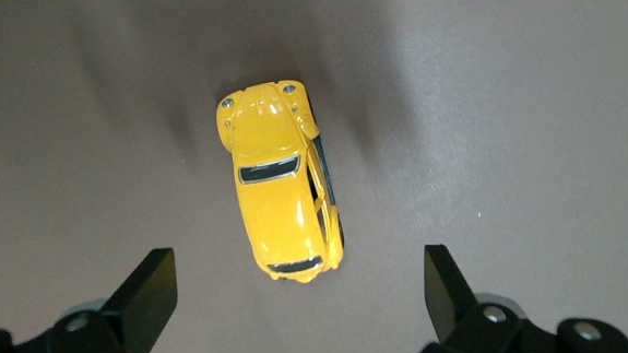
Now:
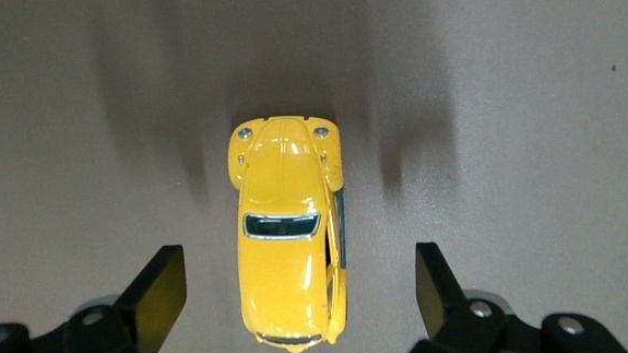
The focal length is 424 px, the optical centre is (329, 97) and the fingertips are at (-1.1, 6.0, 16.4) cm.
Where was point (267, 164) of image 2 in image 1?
[249, 124]
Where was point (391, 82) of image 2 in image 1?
[342, 41]
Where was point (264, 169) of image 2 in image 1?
[248, 129]
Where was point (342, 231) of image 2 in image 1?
[326, 172]
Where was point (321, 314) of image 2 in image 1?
[317, 237]
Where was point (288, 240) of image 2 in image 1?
[277, 179]
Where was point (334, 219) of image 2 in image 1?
[314, 159]
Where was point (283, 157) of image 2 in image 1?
[261, 117]
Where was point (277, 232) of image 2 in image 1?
[267, 175]
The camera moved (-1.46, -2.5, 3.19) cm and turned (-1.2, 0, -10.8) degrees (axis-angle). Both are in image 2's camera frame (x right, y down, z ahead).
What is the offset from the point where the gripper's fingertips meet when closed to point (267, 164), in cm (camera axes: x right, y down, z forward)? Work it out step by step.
In image 1: (249, 124)
Lens distortion: small
With the camera's turn undone = (249, 124) rotated by (1.2, 0, 10.8) degrees = (246, 100)
Shift in y = 100 - 164 = -64 px
Pixels from centre = 100 - 97 = 3 px
Depth = (focal length · move down - pixels from centre · move ahead) / shift = (424 · (-2.5) - 3 · 3.19) / (-64) = (-1060 - 9.57) / (-64) = -1069.57 / (-64) = 16.7 cm
Right of the camera = (x - centre x) · depth / focal length = (267 - 329) · 16.7 / 424 = -2.4 cm
Down from the camera = (y - centre y) · depth / focal length = (164 - 97) · 16.7 / 424 = 2.6 cm
From the fingertips = (right, down, depth) - fingertips = (-2.4, 2.6, 16.7) - (-1.1, 6.0, 16.4) = (-1.3, -3.4, 0.3) cm
Would closing now pinch that exact spot? no
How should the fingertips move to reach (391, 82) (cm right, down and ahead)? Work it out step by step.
In image 1: (342, 41)
Lens distortion: small
With the camera's turn undone = (342, 41) rotated by (1.2, 0, 10.8) degrees = (353, 35)
Shift in y = 35 - 82 = -47 px
Pixels from centre = 35 - 97 = -62 px
Depth = (focal length · move down - pixels from centre · move ahead) / shift = (424 · (-2.5) - (-62) · 3.19) / (-47) = (-1060 - (-197.78)) / (-47) = -862.22 / (-47) = 18.3 cm
Right of the camera = (x - centre x) · depth / focal length = (391 - 329) · 18.3 / 424 = 2.7 cm
Down from the camera = (y - centre y) · depth / focal length = (82 - 97) · 18.3 / 424 = -0.6 cm
From the fingertips = (right, down, depth) - fingertips = (2.7, -0.6, 18.3) - (-1.1, 6.0, 16.4) = (3.8, -6.6, 1.9) cm
Would closing now pinch that exact spot? no
